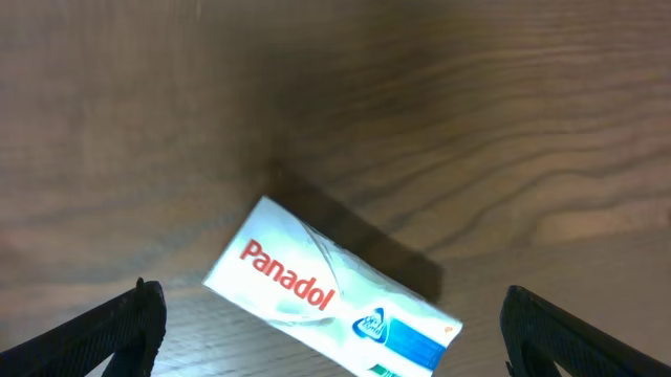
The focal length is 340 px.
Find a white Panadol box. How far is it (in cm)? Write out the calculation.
Pixel: (285, 273)
Endpoints: (307, 343), (361, 260)
Apparent span = √((361 − 307)² + (343 − 260)²) = 99 px
Physical span ≈ 4.7 cm
Depth = focal length × physical span ÷ apparent span = 340 × 4.7 ÷ 99 = 16.1 cm
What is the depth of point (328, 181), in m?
0.194
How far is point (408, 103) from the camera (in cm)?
20.2
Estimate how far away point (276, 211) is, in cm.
16.0
